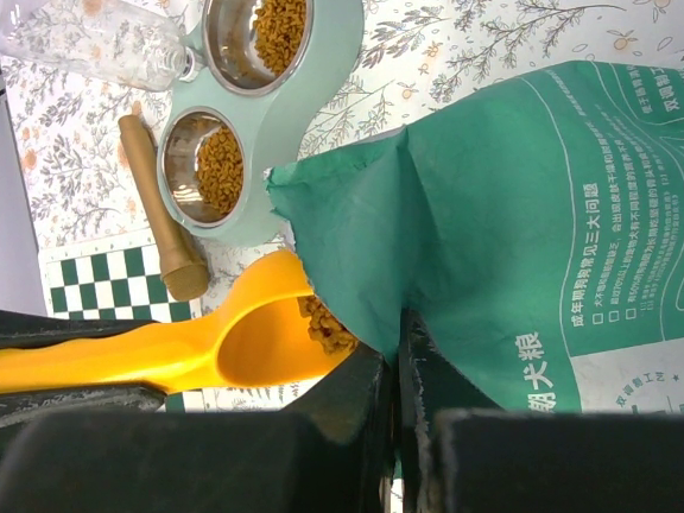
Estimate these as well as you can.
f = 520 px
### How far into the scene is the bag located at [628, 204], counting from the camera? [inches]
5.9 inches

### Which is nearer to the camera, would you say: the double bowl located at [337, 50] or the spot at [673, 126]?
the spot at [673, 126]

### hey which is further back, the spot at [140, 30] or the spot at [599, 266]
the spot at [140, 30]

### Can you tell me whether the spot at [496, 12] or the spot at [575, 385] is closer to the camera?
the spot at [575, 385]

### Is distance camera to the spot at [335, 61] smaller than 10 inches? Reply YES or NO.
NO

